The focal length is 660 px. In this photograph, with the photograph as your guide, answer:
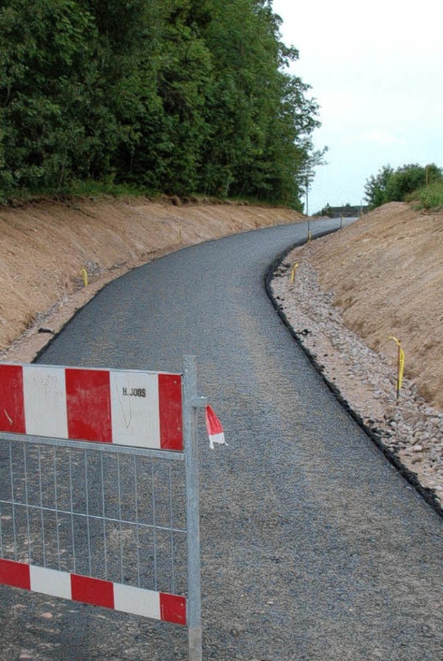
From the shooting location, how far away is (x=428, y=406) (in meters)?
8.70

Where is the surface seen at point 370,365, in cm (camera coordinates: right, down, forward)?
(246, 58, 1088)

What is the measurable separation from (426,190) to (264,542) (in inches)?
702

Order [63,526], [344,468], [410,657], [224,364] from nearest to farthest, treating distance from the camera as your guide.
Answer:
[410,657]
[63,526]
[344,468]
[224,364]

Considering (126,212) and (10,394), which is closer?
(10,394)

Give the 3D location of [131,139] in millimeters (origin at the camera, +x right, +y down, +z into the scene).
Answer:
(-4313, -9122, 31531)

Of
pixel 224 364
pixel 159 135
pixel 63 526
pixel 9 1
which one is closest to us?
pixel 63 526

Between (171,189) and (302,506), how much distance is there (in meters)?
32.0

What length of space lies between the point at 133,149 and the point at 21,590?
29450 millimetres

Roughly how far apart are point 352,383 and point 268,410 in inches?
79.0

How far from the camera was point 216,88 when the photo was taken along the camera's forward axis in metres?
40.0

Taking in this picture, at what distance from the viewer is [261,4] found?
55.3 meters

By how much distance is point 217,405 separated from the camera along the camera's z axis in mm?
8742

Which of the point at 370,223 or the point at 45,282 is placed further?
the point at 370,223

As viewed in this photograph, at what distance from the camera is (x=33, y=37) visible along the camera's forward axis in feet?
60.3

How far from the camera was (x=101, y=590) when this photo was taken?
381cm

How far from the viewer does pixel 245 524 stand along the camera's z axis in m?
5.52

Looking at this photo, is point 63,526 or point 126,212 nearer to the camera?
point 63,526

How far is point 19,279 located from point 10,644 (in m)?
13.4

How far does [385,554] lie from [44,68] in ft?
63.4

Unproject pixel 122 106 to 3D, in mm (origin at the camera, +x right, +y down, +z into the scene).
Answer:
(-4016, -9132, 26891)

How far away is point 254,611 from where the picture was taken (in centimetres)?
428

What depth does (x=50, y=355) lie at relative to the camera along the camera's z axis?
11.2 metres
